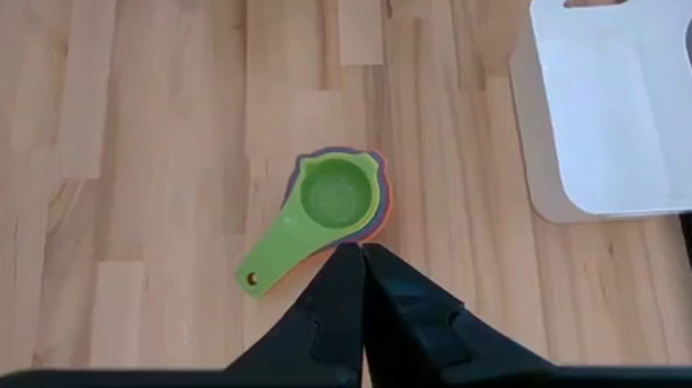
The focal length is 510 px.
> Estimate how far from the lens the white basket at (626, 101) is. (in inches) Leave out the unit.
19.2
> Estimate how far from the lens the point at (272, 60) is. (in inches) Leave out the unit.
19.6
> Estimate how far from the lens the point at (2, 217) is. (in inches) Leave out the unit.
18.0
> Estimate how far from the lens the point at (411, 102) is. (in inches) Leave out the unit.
19.3
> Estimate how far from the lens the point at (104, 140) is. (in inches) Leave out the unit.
18.7
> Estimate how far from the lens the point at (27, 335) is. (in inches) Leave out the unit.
17.0
